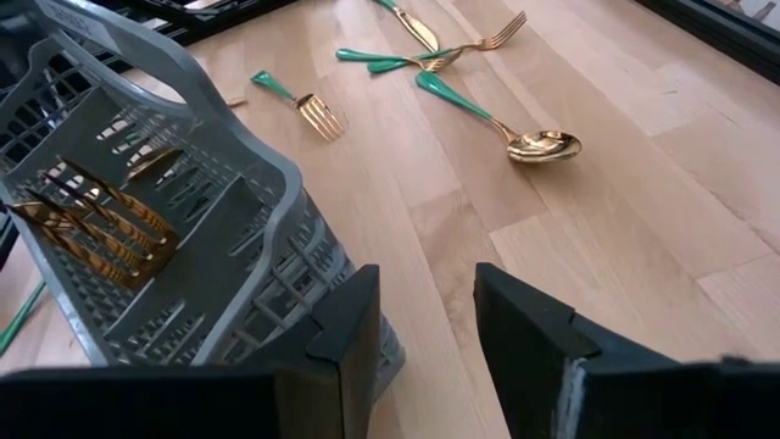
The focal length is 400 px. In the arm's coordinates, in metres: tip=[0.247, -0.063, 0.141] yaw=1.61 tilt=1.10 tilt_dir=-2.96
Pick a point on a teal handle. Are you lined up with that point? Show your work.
Teal handle: pixel (429, 83)
Spot straight below the gripper: (476, 425)
Offset right in the image ~ -0.002 m
Offset up in the image ~ 0.310 m
Image right, in the arm's axes = (cos(yaw), sin(yaw)) = (cos(1.61), sin(1.61)) = (-0.039, 0.999)
Image up, in the arm's axes = (-sin(yaw), cos(yaw)) = (-0.999, -0.039)
Move = offset right * image right + offset up * image up = -0.002 * (-0.039, 0.999) + 0.310 * (-0.999, -0.039) = (-0.310, -0.014) m
New position = tip + move = (0.247, -0.063) + (-0.310, -0.014) = (-0.063, -0.077) m
Length of the move = sqrt((-0.310)**2 + (-0.014)**2) = 0.310 m
Lined up (within 0.02 m)? 0.310 >= 0.02, so no
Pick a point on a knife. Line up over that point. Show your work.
Knife: pixel (418, 29)
Spot straight below the gripper: (476, 425)
Offset right in the image ~ -0.007 m
Offset up in the image ~ 0.425 m
Image right, in the arm's axes = (cos(yaw), sin(yaw)) = (cos(1.61), sin(1.61)) = (-0.039, 0.999)
Image up, in the arm's axes = (-sin(yaw), cos(yaw)) = (-0.999, -0.039)
Move = offset right * image right + offset up * image up = -0.007 * (-0.039, 0.999) + 0.425 * (-0.999, -0.039) = (-0.424, -0.024) m
New position = tip + move = (0.247, -0.063) + (-0.424, -0.024) = (-0.177, -0.087) m
Length of the move = sqrt((-0.424)**2 + (-0.024)**2) = 0.425 m
Lined up already (within 0.02 m)? 0.425 >= 0.02, so no
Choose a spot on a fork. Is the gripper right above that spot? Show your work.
Fork: pixel (310, 105)
Spot straight below the gripper: (476, 425)
Offset right in the image ~ -0.125 m
Offset up in the image ~ 0.300 m
Image right, in the arm's axes = (cos(yaw), sin(yaw)) = (cos(1.61), sin(1.61)) = (-0.039, 0.999)
Image up, in the arm's axes = (-sin(yaw), cos(yaw)) = (-0.999, -0.039)
Move = offset right * image right + offset up * image up = -0.125 * (-0.039, 0.999) + 0.300 * (-0.999, -0.039) = (-0.295, -0.137) m
New position = tip + move = (0.247, -0.063) + (-0.295, -0.137) = (-0.048, -0.200) m
Length of the move = sqrt((-0.295)**2 + (-0.137)**2) = 0.325 m
Lined up (within 0.02 m)? 0.325 >= 0.02, so no
